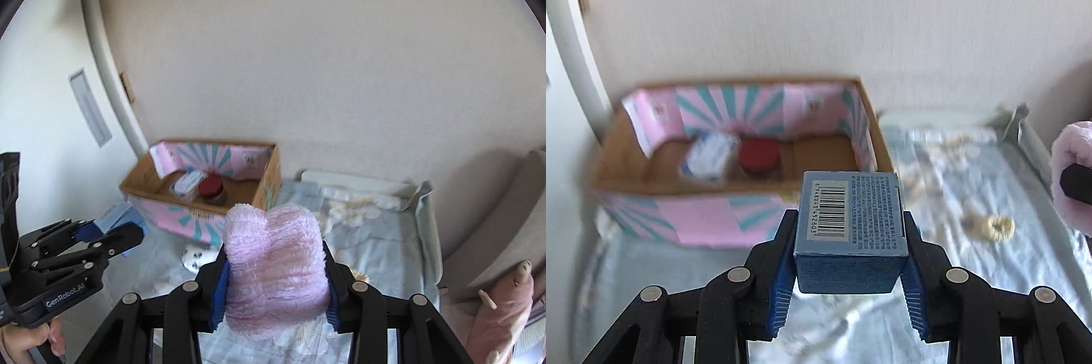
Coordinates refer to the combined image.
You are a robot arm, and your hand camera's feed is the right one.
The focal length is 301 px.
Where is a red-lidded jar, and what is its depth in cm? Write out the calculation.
Pixel: (759, 157)
Edge pixels: (737, 157), (781, 157)
Size in the image = 781 - 737 = 44 px
Physical size: about 4.8 cm
Depth = focal length * physical size / size in the image = 301 * 4.8 / 44 = 32.8 cm
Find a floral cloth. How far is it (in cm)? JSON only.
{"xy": [849, 357], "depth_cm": 22.0}
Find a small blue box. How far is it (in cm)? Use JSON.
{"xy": [851, 221], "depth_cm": 10.2}
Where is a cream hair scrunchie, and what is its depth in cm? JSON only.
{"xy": [993, 228], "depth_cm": 32.5}
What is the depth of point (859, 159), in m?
0.359
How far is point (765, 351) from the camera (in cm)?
21.5
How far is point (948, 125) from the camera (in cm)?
44.5
